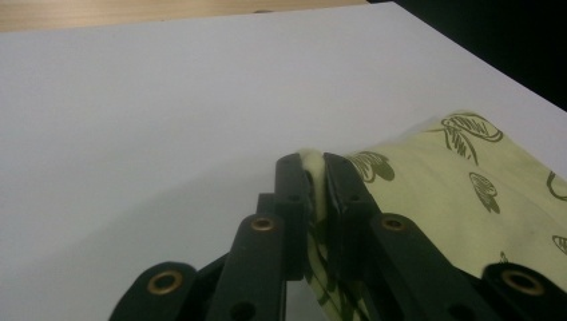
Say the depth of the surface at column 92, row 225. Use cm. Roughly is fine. 13
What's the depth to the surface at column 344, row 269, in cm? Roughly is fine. 8
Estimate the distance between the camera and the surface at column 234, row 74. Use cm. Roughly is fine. 23
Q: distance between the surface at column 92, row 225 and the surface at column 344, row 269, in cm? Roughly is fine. 12
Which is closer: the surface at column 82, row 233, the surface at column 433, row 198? surface at column 82, row 233
